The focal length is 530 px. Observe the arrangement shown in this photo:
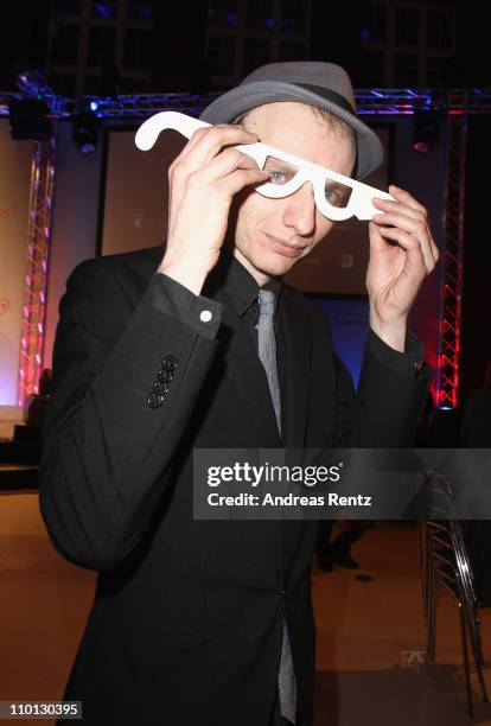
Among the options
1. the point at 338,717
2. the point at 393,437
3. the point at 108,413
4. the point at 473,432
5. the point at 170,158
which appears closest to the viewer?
the point at 108,413

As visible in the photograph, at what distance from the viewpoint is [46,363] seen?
10.3 meters

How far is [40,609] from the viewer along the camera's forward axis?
387cm

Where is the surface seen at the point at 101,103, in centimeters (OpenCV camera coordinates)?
(-248, -447, 920)

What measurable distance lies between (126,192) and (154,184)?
0.62 metres

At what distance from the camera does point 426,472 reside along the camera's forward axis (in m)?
3.10

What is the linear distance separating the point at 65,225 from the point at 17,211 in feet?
2.91

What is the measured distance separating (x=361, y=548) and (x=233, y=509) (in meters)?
5.05

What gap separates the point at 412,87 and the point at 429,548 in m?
12.2

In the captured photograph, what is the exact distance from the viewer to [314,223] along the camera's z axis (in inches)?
46.7

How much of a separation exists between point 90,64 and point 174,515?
45.5ft

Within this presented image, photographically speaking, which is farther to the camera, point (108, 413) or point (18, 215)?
point (18, 215)

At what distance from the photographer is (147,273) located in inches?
46.8

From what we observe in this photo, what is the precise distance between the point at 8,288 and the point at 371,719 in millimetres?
9132

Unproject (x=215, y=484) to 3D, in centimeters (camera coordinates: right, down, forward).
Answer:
(-6, 25, 111)

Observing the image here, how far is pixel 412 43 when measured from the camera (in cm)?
1262

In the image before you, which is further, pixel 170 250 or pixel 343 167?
pixel 343 167

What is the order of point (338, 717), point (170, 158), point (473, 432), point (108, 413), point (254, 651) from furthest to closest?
point (170, 158) → point (473, 432) → point (338, 717) → point (254, 651) → point (108, 413)

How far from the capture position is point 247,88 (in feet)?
4.00

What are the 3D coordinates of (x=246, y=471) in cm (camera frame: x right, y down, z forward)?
(0, 24, 116)

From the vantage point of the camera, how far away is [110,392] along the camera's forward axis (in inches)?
31.8

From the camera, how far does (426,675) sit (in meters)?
3.33

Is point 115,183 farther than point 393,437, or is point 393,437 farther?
point 115,183
